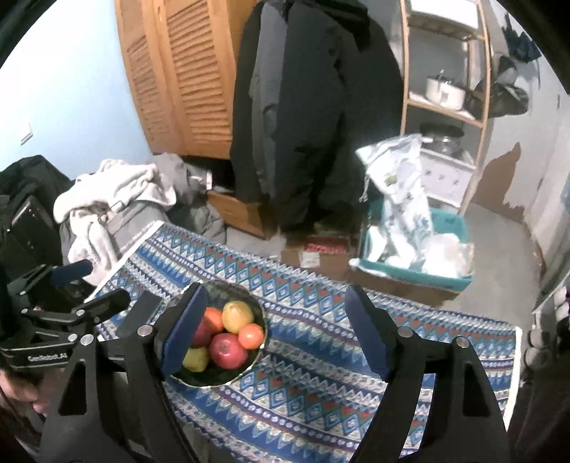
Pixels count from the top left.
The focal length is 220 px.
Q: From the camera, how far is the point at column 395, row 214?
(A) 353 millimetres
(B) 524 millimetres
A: B
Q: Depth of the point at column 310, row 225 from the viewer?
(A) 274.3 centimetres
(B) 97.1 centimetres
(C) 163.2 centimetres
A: B
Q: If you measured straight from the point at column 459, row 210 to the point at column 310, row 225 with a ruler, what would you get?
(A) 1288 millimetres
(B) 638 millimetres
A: B
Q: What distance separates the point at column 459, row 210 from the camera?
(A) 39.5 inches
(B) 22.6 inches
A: B
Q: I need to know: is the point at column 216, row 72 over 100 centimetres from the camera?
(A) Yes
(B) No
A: B
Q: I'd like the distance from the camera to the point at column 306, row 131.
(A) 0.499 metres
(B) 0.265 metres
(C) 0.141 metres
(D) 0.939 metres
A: A
